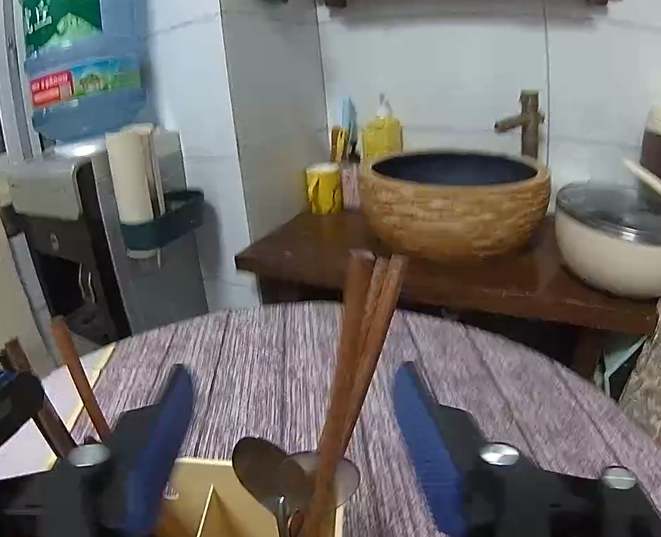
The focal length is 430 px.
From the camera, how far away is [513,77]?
0.861 metres

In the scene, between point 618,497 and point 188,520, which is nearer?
point 618,497

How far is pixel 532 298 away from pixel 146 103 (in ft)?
2.776

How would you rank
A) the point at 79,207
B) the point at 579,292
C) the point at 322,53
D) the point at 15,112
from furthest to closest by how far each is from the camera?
1. the point at 322,53
2. the point at 15,112
3. the point at 79,207
4. the point at 579,292

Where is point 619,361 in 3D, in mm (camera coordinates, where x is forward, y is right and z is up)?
(586, 484, -154)

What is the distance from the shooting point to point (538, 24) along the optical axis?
779mm

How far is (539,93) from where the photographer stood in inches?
31.32

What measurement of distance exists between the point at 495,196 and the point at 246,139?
1.619 feet

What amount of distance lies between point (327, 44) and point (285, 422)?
0.953 meters

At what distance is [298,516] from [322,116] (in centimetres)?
102.9

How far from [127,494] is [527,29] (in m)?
1.058

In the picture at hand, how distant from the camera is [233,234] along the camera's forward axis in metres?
0.898

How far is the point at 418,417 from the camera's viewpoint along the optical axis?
3.75 inches

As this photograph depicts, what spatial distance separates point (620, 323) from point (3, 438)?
2.334 ft

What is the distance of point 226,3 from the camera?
2.273 feet

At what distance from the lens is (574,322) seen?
581 mm

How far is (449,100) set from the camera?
0.952 meters

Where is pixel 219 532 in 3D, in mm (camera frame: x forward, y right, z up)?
(202, -59, -148)

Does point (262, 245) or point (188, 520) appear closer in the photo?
point (188, 520)

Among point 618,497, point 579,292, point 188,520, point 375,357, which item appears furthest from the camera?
point 579,292

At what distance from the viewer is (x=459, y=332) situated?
21.23 inches

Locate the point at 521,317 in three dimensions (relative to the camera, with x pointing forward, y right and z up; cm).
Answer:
(65.9, 31.7, -8.1)
